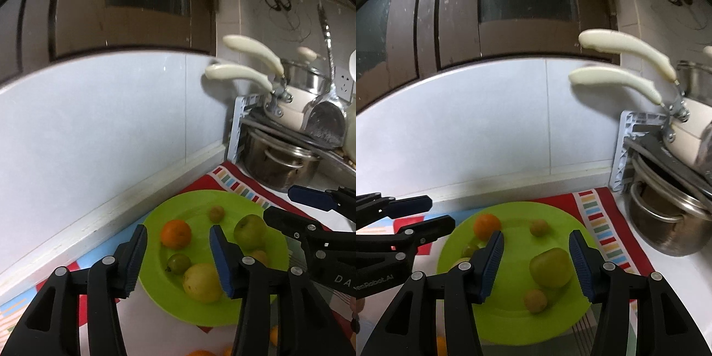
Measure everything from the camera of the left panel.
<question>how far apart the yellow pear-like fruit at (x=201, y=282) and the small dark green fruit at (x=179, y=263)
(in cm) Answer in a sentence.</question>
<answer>My estimate is 4.7 centimetres.</answer>
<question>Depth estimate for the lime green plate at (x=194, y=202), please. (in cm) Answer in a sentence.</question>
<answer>The camera is 28.1 centimetres from the lime green plate at (x=194, y=202).</answer>
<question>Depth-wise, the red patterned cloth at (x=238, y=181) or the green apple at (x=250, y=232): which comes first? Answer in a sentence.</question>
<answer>It's the green apple.</answer>
